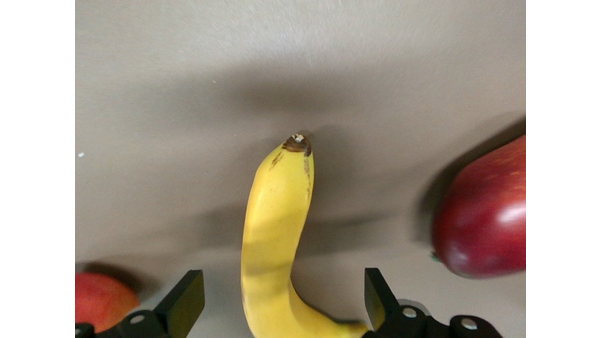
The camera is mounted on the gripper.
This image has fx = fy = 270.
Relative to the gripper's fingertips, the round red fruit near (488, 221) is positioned 11 cm to the right, 4 cm up and 2 cm back.
